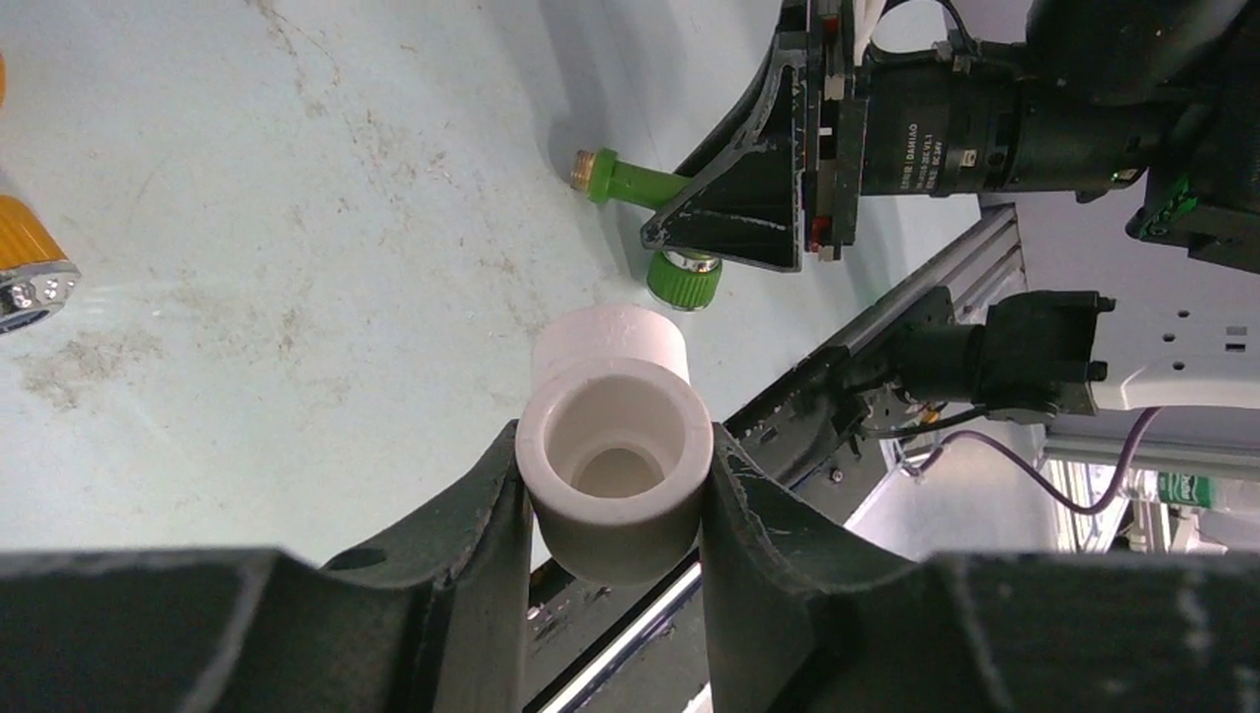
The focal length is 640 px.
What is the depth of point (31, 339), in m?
0.20
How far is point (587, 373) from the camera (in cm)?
11.8
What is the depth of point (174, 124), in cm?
22.0
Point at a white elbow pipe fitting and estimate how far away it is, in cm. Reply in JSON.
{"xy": [614, 431], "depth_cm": 12.8}
